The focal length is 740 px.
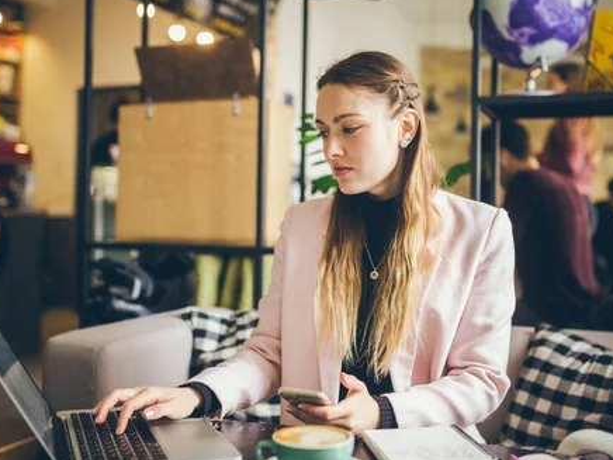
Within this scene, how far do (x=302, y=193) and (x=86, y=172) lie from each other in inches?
28.8

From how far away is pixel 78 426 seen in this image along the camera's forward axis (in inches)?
40.5

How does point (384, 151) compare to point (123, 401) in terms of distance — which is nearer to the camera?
point (123, 401)

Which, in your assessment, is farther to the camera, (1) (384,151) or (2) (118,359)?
(2) (118,359)

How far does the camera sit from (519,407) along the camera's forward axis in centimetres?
177

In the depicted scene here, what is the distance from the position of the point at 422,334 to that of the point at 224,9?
390cm

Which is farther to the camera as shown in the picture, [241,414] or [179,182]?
[179,182]

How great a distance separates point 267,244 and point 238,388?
1.02 m

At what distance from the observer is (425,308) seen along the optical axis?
1.37 m

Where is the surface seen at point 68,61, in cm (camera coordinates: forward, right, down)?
(687, -221, -157)

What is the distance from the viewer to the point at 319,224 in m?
1.51

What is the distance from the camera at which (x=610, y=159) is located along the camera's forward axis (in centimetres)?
751

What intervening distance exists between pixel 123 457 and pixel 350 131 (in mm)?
728

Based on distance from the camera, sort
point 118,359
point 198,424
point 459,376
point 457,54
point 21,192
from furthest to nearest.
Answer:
point 457,54 → point 21,192 → point 118,359 → point 459,376 → point 198,424

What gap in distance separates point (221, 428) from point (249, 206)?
1266 millimetres

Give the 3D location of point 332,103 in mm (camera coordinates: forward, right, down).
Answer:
(1372, 48, -235)

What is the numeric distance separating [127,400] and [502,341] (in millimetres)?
673

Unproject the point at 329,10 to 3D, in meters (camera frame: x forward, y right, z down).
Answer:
(6.50, 0.20, -1.93)

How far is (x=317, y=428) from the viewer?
2.78ft

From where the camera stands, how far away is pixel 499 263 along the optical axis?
1.39 metres

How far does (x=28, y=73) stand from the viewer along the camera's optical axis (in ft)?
23.3

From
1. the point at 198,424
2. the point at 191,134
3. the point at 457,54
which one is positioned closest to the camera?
the point at 198,424

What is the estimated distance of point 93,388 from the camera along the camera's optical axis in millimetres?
1662
